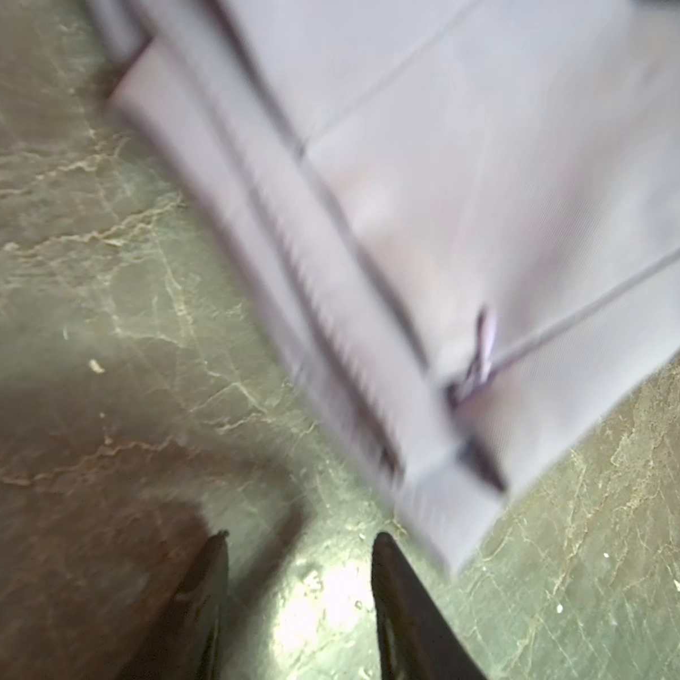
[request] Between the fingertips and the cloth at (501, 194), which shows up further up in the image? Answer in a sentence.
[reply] In the image, the cloth at (501, 194) appears further up.
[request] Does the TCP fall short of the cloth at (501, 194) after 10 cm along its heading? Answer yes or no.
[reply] no
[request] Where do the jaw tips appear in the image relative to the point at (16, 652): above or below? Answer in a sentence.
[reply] In the image, the jaw tips are above the point at (16, 652).
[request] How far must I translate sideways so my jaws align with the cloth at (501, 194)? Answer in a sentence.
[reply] The lateral move that lines the hand up with the cloth at (501, 194) is 5.4 cm right.
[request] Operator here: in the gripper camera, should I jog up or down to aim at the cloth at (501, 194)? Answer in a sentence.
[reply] To point right at the cloth at (501, 194), the image-frame shift for the gripper is up.
